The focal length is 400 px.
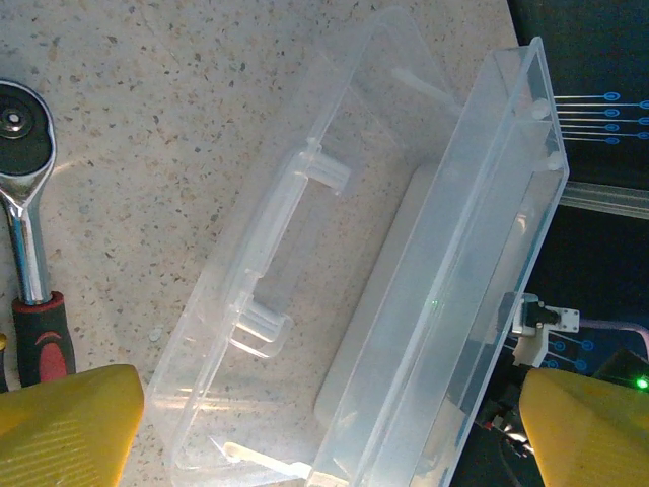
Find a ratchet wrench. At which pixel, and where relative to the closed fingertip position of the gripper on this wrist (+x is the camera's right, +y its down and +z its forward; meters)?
(25, 203), offset (-0.114, -0.049, 0.054)

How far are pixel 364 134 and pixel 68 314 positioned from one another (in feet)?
0.732

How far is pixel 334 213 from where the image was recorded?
0.298 meters

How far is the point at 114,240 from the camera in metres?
0.186

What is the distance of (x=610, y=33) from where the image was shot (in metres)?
0.431

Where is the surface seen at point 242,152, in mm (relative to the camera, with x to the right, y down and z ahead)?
(-47, -52, 226)

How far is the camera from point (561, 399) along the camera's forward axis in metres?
0.078

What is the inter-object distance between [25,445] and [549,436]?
0.096m

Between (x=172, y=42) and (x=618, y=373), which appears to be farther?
(x=618, y=373)

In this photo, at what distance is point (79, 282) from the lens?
0.589 ft

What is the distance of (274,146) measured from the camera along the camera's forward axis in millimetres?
241

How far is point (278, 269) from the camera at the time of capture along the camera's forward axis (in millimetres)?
269

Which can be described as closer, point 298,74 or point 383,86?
point 298,74

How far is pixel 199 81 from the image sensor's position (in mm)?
197

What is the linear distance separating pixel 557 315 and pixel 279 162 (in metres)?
0.296

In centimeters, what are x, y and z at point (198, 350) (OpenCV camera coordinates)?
(-7.6, 6.5, 23.8)

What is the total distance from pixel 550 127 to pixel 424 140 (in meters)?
0.156

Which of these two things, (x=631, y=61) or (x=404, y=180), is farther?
(x=631, y=61)
